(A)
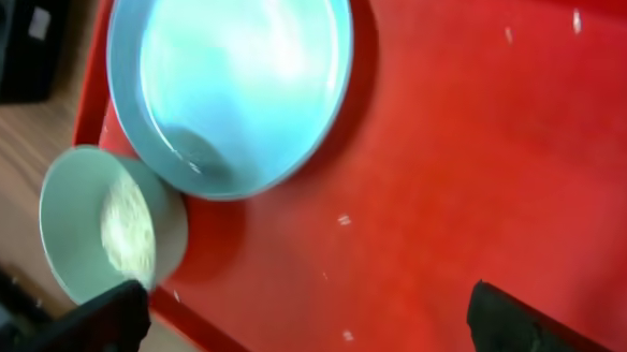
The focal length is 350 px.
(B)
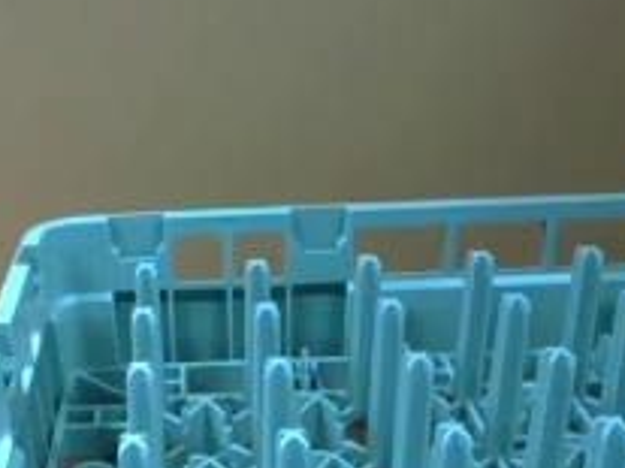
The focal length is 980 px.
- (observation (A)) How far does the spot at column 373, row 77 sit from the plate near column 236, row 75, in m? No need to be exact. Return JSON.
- {"result_m": 0.09}
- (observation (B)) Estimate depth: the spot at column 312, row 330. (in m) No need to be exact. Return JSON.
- {"result_m": 0.52}
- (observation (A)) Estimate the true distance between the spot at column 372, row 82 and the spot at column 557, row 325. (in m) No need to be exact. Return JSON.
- {"result_m": 0.16}
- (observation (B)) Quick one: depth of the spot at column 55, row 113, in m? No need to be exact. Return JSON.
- {"result_m": 0.57}
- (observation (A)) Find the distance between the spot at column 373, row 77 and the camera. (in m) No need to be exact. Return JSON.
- {"result_m": 0.20}
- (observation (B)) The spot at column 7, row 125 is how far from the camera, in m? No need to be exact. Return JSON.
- {"result_m": 0.57}
